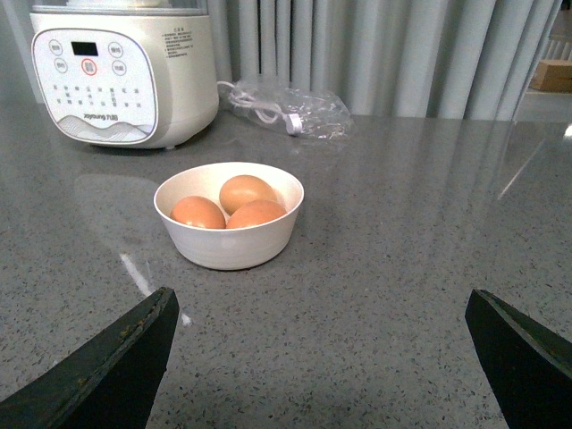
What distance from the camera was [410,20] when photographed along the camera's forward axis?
2.013ft

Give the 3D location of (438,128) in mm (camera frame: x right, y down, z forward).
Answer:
(264, -158, 616)

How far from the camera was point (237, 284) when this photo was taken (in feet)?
0.856

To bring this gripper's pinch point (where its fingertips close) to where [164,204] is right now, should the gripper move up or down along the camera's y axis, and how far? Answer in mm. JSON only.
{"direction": "up", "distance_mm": 34}

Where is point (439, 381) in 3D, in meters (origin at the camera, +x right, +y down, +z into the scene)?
(0.085, 0.090, 0.196)

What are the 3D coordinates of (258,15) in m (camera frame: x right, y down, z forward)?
(-0.049, -0.355, 0.617)

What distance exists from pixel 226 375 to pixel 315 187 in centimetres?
25.1

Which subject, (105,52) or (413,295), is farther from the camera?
(105,52)

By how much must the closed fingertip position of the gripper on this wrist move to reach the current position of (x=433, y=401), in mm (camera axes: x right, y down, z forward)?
(69, 74, 85)

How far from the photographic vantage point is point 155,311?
8.5 centimetres

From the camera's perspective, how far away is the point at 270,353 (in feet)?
0.688

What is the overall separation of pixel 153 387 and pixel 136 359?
14 mm

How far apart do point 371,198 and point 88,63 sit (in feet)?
1.165

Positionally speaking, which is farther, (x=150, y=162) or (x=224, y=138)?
(x=224, y=138)

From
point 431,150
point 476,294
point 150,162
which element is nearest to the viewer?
point 476,294

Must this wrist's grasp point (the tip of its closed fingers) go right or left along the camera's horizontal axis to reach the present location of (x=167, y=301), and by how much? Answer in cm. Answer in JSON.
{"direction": "left", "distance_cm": 3.9}

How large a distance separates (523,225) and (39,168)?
54.4 centimetres

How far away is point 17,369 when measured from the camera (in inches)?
7.73

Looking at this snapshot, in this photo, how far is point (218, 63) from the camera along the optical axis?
0.647 metres

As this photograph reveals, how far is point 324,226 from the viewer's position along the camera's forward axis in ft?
1.091

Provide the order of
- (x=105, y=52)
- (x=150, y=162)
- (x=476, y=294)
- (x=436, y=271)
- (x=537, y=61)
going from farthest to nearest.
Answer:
(x=537, y=61) → (x=150, y=162) → (x=105, y=52) → (x=436, y=271) → (x=476, y=294)

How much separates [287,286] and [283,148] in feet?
0.947

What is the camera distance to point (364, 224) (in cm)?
33.8

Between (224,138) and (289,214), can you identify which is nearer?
(289,214)

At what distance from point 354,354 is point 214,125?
476 millimetres

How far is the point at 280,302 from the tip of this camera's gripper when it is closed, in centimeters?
15.0

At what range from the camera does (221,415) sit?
17.8 centimetres
